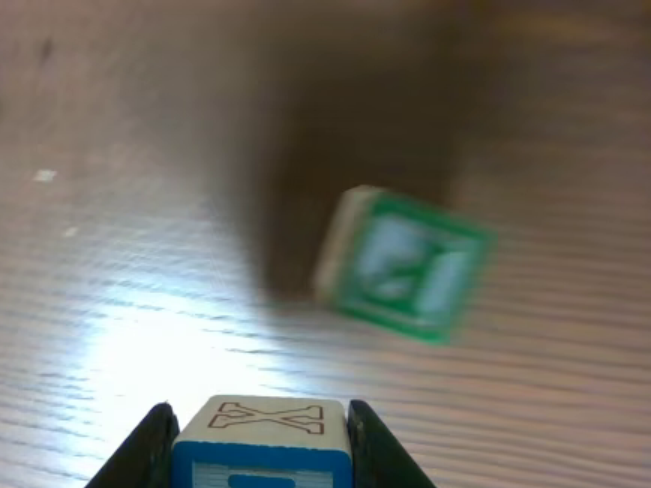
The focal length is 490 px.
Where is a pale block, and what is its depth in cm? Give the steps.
Pixel: (263, 448)
Edges: (173, 468), (350, 468)
Span in pixels = 350 − 173 = 177 px
Actual span ≈ 2.8 cm
Distance from the camera = focal length × actual span ÷ span in pixels = 490 × 2.8 ÷ 177 = 7.8 cm
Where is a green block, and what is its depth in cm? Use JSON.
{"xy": [399, 268], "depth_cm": 11.3}
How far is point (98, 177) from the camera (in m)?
0.14
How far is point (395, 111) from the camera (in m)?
0.14
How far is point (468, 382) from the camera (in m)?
0.15
